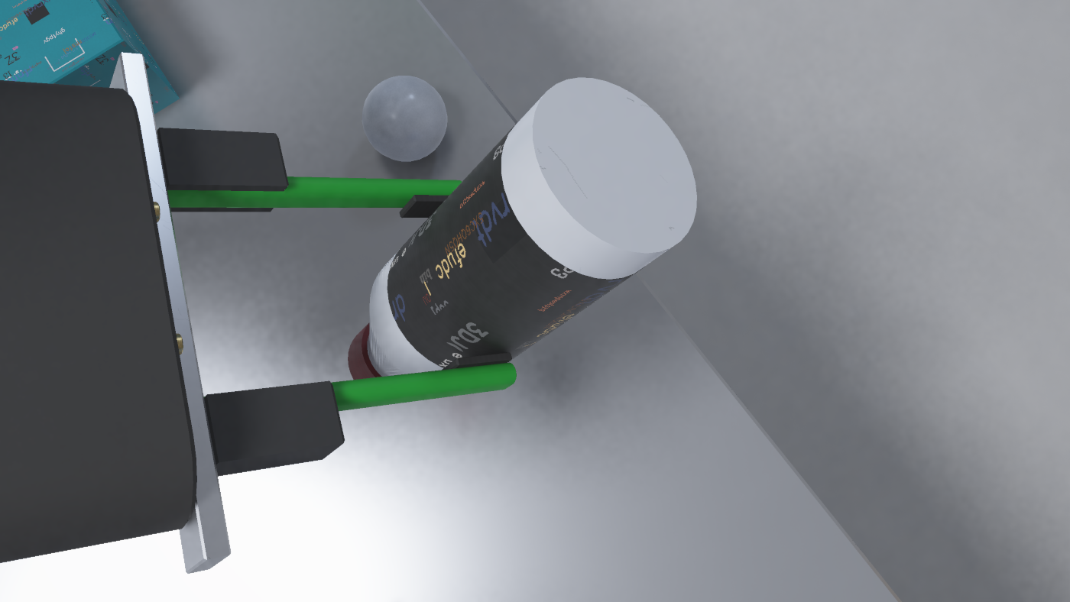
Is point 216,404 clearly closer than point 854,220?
Yes

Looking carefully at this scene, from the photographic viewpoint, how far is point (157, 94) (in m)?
0.489

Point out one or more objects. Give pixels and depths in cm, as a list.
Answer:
- bottle (532,233): 22.6 cm

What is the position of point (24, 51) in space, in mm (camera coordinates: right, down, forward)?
(-235, -115, 437)

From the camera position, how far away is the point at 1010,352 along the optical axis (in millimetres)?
1103

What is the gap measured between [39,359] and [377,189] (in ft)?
0.349

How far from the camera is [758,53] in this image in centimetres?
117.5

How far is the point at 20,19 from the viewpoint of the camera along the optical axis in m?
0.440

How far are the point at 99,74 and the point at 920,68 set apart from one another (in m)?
1.009

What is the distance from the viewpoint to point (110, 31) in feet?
1.437

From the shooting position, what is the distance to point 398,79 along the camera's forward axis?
0.467 metres

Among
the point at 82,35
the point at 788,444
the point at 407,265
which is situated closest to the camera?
the point at 407,265

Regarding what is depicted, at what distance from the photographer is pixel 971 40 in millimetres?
1176

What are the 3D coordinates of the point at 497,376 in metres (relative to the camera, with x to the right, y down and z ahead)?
(-0.011, 0.021, 0.269)

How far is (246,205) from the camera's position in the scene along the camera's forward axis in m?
0.257

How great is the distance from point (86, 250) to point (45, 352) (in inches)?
1.00

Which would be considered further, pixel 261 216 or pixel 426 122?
pixel 261 216

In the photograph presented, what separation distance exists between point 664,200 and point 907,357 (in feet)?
3.152
